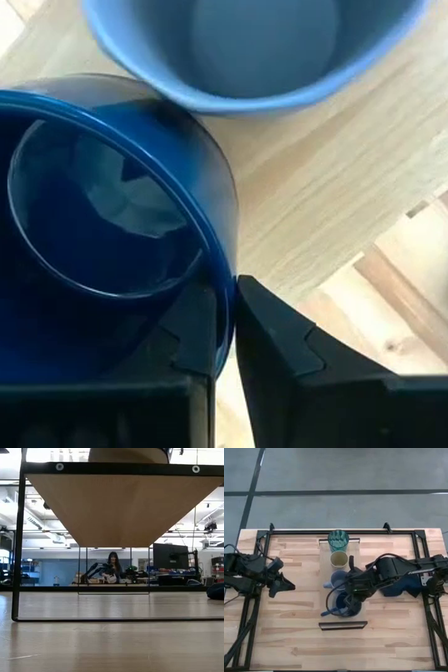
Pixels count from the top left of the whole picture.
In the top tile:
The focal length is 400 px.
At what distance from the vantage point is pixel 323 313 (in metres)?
0.351

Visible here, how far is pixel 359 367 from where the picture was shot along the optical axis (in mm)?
64

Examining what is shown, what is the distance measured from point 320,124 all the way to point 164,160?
123 millimetres

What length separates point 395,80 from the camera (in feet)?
0.606

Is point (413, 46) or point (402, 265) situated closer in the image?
point (413, 46)

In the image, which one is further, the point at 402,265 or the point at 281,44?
the point at 402,265

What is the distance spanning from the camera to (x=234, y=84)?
19.4 cm

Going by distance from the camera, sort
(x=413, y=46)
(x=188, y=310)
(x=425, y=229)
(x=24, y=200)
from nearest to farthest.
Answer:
1. (x=188, y=310)
2. (x=24, y=200)
3. (x=413, y=46)
4. (x=425, y=229)

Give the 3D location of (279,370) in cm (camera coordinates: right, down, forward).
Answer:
(0.9, 2.5, 6.9)

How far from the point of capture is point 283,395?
2.69 inches

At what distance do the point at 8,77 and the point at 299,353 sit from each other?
21.2cm

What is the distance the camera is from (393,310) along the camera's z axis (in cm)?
34.2

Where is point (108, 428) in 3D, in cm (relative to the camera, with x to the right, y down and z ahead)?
(-1.0, 1.9, 3.6)

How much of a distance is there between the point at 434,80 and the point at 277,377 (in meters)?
0.165

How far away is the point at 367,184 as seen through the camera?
0.192m

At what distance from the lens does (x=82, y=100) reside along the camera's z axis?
0.087 m

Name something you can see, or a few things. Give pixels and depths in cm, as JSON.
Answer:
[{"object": "pale mug", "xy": [259, 50], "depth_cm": 19.1}]

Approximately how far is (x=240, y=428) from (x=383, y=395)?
14.88 inches
